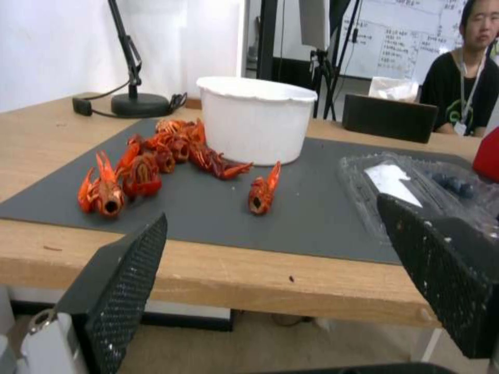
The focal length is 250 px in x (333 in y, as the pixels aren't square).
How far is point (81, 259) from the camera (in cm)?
22.2
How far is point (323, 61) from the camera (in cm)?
171.7
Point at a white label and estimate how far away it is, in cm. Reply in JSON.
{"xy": [387, 177], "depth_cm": 36.7}
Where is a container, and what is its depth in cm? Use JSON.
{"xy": [257, 118], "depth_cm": 39.2}
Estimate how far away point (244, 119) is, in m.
0.394
